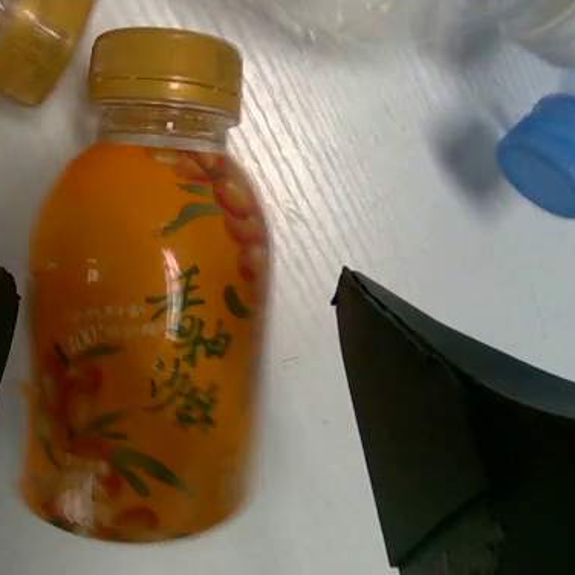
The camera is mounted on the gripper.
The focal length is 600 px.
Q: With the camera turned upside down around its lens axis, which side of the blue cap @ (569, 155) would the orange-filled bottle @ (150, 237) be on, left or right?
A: Right
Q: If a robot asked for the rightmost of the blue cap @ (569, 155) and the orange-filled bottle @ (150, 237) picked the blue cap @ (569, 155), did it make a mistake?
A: No
